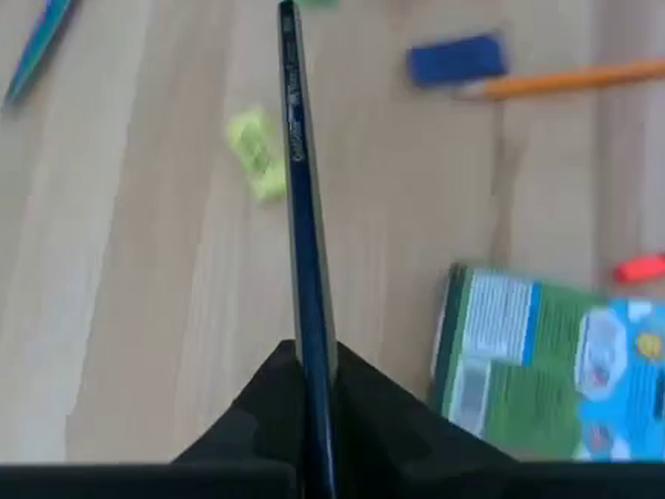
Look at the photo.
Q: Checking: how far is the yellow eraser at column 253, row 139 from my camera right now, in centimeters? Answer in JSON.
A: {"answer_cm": 24.6}
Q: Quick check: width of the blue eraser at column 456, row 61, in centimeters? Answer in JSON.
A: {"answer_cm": 2.1}
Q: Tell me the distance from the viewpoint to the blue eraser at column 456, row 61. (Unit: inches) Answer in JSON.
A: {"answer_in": 9.7}
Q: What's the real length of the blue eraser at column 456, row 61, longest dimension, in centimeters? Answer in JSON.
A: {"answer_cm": 4.6}
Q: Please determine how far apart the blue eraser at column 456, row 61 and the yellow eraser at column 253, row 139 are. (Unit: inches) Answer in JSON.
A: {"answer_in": 4.3}
